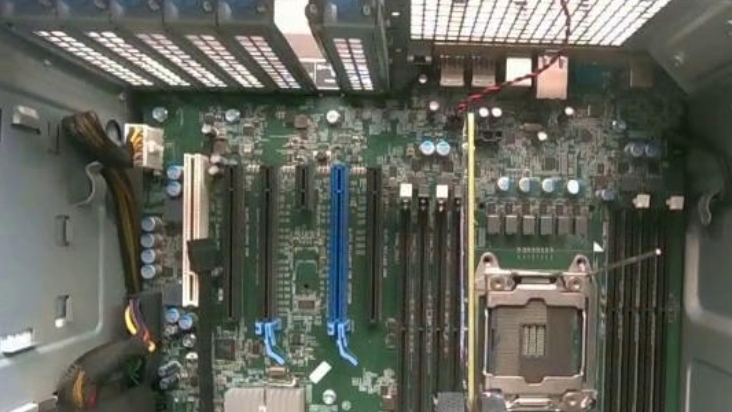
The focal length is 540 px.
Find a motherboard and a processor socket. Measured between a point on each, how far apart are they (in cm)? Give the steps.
Motherboard: at (331, 199), depth ≈ 31.3 cm
Processor socket: at (536, 313), depth ≈ 32.3 cm
Difference in the image plane ≈ 13.7 cm
Depth difference = 32.3 - 31.3 = 1.0 cm
Straight-line distance = √(difference in the image plane² + depth difference²) = √(13.7² + 1.0²) = 13.7 cm
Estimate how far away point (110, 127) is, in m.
0.295
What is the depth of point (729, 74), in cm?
24.4
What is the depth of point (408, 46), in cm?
29.0
